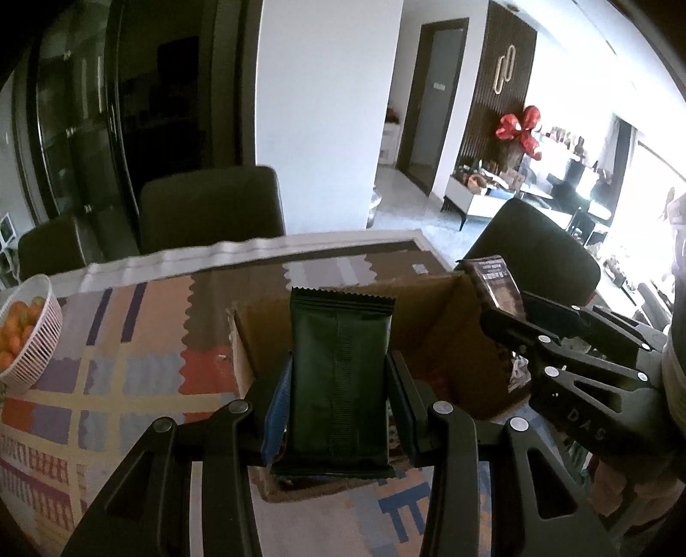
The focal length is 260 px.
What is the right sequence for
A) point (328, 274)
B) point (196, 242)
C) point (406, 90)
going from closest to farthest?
1. point (328, 274)
2. point (196, 242)
3. point (406, 90)

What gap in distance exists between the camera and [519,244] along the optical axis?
603 millimetres

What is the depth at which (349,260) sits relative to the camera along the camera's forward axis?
1.641ft

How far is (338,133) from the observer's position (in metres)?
1.07

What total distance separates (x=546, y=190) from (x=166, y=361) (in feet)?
13.21

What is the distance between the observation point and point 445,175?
2.29 meters

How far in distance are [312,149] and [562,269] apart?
111.0 cm

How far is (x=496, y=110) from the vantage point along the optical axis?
167.2cm

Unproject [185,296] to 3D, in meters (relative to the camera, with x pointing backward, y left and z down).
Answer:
(-0.390, 0.259, 0.010)

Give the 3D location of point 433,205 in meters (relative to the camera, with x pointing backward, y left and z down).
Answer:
(-2.507, -0.975, -0.879)

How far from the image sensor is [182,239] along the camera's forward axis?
0.55 m

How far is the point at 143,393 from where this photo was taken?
0.26 m

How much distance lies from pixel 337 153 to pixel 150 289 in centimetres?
106.4

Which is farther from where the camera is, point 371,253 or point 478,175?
point 478,175

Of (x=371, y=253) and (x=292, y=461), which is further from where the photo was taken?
(x=371, y=253)

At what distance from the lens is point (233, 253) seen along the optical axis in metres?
0.48

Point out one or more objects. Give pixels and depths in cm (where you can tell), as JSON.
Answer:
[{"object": "open cardboard box", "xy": [433, 317], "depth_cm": 30.1}, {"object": "dark green snack packet", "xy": [341, 364], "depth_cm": 11.4}, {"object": "patterned cloth", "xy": [107, 364]}]

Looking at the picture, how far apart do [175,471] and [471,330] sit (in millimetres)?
279
